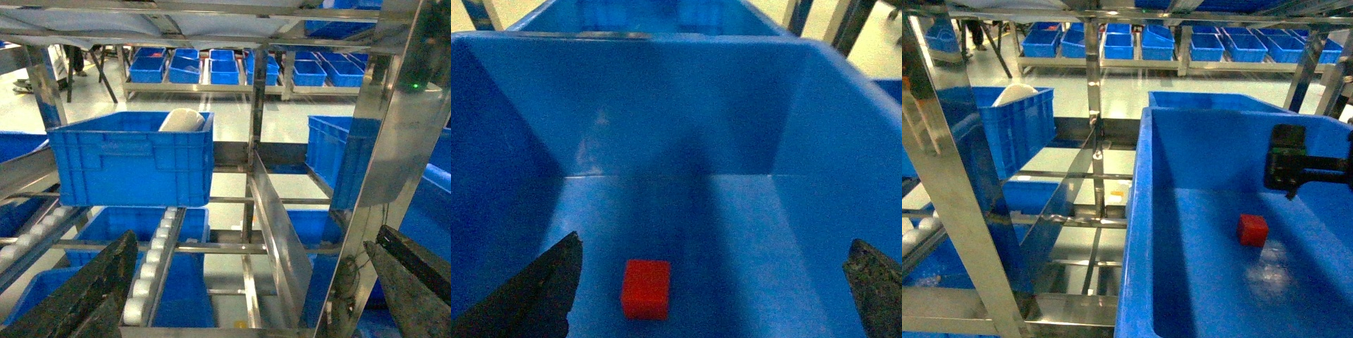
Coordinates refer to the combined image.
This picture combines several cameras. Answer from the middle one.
The camera sees the block @ 646,288 at a depth of 0.247 meters.
The real-world distance between the point at 626,126 and the block @ 646,288 is approximately 0.181 meters.
The distance from the camera to the point at 698,214 is 0.356 meters.
Judging by eye, the point at 532,15 is 0.447 meters from the camera.
